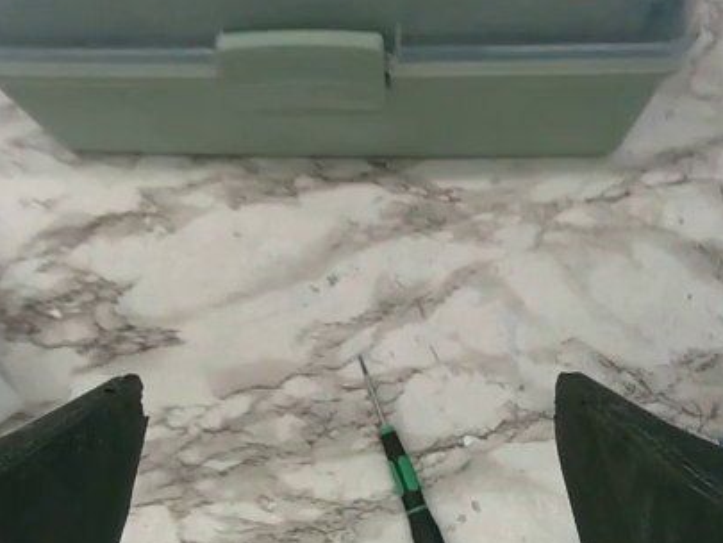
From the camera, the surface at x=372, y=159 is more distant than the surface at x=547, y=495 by 10.4 centimeters.
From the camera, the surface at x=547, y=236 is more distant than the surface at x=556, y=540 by 7.9 centimeters.
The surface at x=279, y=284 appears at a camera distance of 46.1 centimeters.
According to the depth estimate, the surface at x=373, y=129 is 45.3 centimeters from the camera.
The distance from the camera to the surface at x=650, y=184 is 47.0 centimeters.
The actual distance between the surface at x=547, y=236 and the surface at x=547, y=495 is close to 16.6 centimeters.
